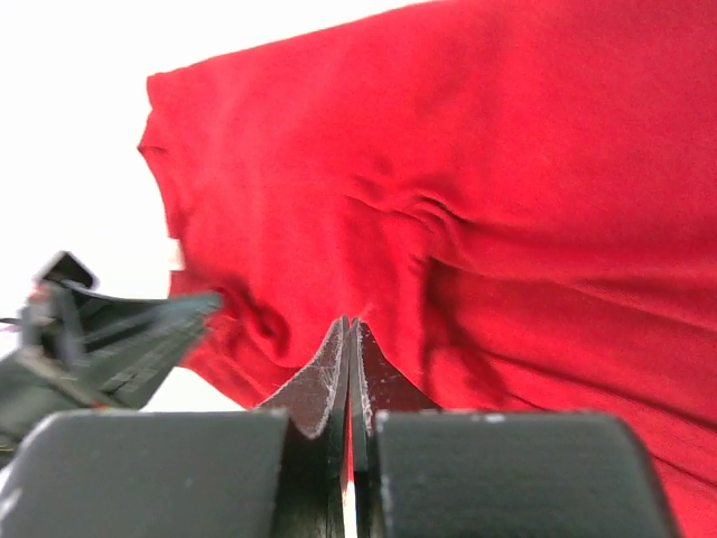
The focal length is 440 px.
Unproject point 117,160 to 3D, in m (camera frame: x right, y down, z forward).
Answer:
(-0.226, -0.103, 0.409)

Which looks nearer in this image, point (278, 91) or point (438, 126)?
point (438, 126)

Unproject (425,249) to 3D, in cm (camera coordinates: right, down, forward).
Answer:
(2.8, -0.9, 18.1)

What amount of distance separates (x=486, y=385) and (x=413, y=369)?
30 mm

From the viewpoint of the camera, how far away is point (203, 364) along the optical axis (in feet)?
1.125

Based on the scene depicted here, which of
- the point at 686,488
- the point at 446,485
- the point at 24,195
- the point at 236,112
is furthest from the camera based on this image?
the point at 24,195

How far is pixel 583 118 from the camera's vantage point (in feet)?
0.469

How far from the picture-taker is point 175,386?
0.399m

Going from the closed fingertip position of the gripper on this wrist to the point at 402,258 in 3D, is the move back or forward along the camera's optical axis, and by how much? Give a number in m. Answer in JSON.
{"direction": "forward", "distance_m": 0.038}

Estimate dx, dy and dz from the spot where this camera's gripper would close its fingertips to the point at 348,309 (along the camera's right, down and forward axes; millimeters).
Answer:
(-2, -2, 57)

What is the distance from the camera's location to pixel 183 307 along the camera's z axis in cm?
26.6

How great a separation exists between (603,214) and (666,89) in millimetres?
40

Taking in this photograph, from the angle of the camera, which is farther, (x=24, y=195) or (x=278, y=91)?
(x=24, y=195)

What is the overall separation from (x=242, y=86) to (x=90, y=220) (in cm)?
33.4

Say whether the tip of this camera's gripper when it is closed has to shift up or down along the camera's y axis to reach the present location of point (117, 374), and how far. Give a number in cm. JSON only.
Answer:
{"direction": "down", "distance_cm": 3.8}

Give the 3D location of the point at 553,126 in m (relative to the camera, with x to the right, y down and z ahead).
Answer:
(0.068, -0.049, 0.149)

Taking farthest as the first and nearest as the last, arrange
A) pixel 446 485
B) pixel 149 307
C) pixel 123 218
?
pixel 123 218 → pixel 149 307 → pixel 446 485

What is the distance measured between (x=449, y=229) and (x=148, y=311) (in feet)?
0.649

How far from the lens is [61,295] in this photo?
11.08 inches

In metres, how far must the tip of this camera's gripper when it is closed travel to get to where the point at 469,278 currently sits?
0.063

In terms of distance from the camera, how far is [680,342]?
0.137 m

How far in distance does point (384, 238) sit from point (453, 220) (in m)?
0.032

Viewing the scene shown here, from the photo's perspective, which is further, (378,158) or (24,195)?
(24,195)

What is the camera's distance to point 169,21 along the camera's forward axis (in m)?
0.313

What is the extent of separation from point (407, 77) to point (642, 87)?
0.084m

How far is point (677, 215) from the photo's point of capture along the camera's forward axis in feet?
0.429

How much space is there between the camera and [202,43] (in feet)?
0.946
